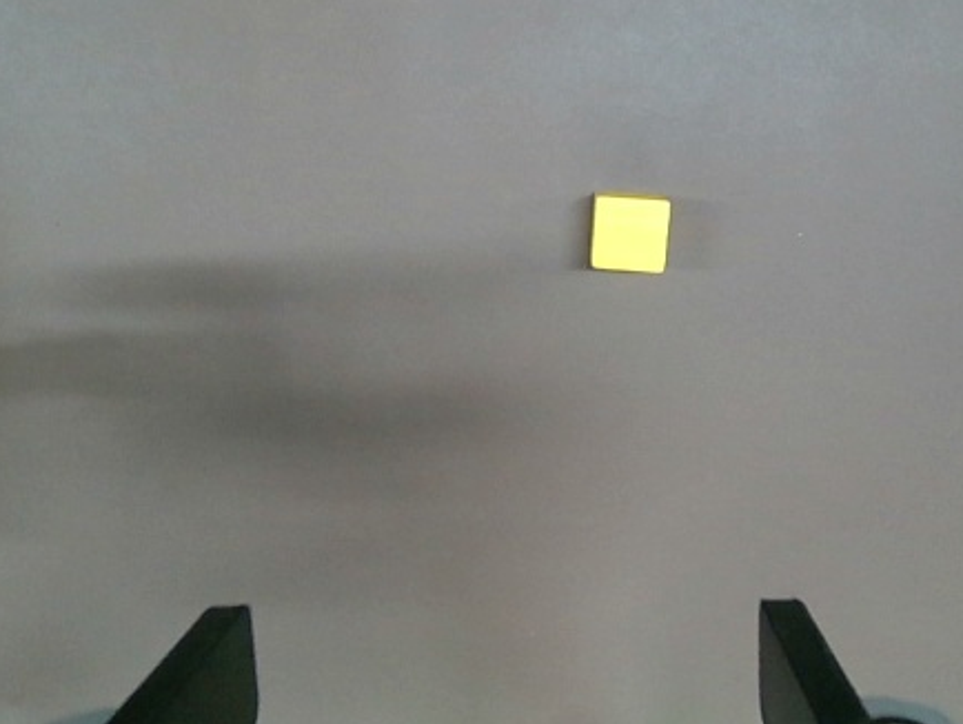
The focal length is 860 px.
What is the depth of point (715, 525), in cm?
66.8
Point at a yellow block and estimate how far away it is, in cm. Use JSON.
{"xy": [631, 223], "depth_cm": 57.7}
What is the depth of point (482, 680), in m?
0.70
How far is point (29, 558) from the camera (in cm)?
68.2
